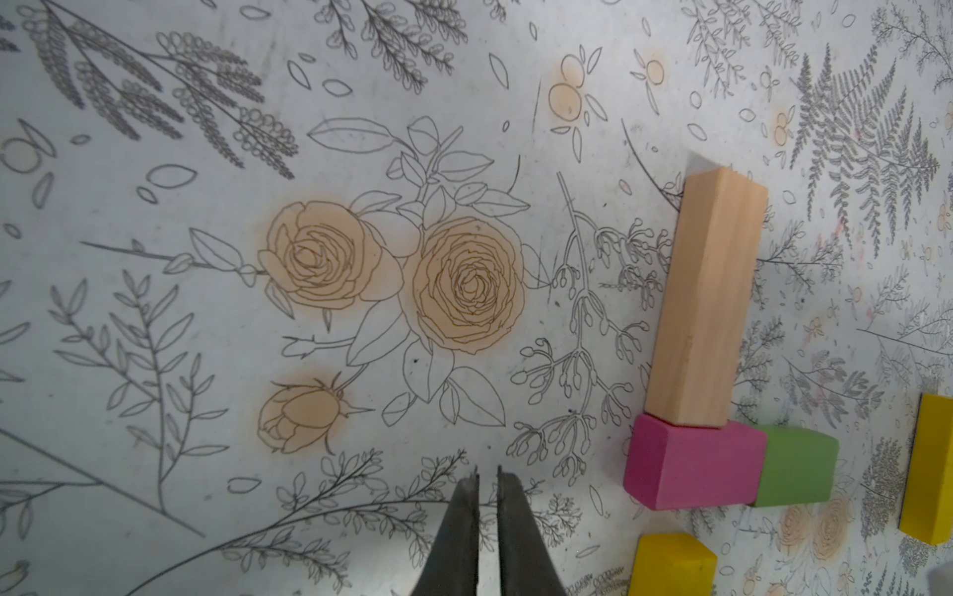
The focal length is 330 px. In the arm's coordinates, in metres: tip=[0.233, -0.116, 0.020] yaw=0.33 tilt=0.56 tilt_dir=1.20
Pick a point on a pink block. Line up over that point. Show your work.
Pink block: at (692, 464)
Where the gripper would land: (468, 469)
Gap right in the image ≈ 0.081 m
Gap up in the image ≈ -0.008 m
Image right, in the arm's axes = (cos(yaw), sin(yaw)) = (cos(0.33), sin(0.33)) = (0.946, 0.324)
Image up, in the arm's axes = (-sin(yaw), cos(yaw)) = (-0.324, 0.946)
Move = gap right × image right + gap up × image up = 0.081 × (0.946, 0.324) + (-0.008) × (-0.324, 0.946) = (0.079, 0.019) m
New position = tip + move = (0.233, -0.116) + (0.079, 0.019) = (0.312, -0.097) m
Distance to move = √(0.079² + 0.019²) = 0.081 m
Lined up to begin with (within 0.02 m)? 0.081 ≥ 0.02, so no
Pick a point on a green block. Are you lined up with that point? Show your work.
Green block: at (788, 468)
Where the gripper would land: (468, 469)
Gap right in the image ≈ 0.147 m
Gap up in the image ≈ -0.023 m
Image right, in the arm's axes = (cos(yaw), sin(yaw)) = (cos(0.33), sin(0.33)) = (0.946, 0.324)
Image up, in the arm's axes = (-sin(yaw), cos(yaw)) = (-0.324, 0.946)
Move = gap right × image right + gap up × image up = 0.147 × (0.946, 0.324) + (-0.023) × (-0.324, 0.946) = (0.147, 0.026) m
New position = tip + move = (0.233, -0.116) + (0.147, 0.026) = (0.380, -0.090) m
Distance to move = √(0.147² + 0.026²) = 0.149 m
Lined up (within 0.02 m)? 0.149 ≥ 0.02, so no
